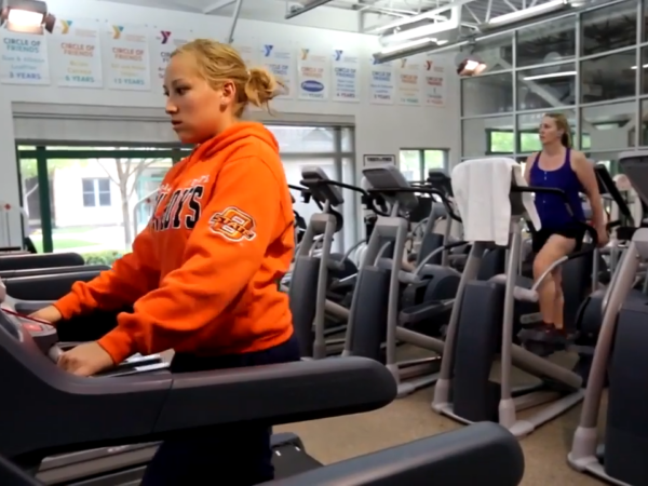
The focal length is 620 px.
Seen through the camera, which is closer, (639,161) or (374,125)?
(639,161)

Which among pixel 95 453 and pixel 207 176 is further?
pixel 95 453

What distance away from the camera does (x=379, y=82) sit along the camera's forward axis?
33.1ft

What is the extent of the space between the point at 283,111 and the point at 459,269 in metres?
4.57

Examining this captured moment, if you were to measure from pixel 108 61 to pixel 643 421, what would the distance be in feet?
23.9

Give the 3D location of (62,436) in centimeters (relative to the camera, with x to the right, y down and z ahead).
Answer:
(-37, 27, 87)

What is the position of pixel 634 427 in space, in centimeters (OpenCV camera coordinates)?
(127, 75, 253)

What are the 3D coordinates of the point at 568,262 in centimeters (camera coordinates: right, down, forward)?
(184, 15, 466)

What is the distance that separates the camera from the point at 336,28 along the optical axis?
968 centimetres

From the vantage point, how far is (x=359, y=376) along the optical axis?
1.14 m

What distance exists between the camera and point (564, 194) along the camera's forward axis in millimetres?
3300

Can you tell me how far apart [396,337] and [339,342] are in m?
1.02

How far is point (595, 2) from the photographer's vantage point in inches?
287

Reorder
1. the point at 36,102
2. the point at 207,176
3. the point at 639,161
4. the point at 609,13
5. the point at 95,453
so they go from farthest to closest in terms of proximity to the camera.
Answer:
the point at 609,13 → the point at 36,102 → the point at 639,161 → the point at 95,453 → the point at 207,176

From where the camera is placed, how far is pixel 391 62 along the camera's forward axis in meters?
10.2

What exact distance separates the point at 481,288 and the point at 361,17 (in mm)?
7670

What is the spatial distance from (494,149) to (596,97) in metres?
1.99

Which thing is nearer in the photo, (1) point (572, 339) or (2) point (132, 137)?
(1) point (572, 339)

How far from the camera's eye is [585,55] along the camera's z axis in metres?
9.17

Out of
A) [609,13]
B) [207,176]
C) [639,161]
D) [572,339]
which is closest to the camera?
[207,176]

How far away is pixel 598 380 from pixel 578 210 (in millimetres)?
1529

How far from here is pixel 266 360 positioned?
4.23ft

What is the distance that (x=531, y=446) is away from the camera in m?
3.14
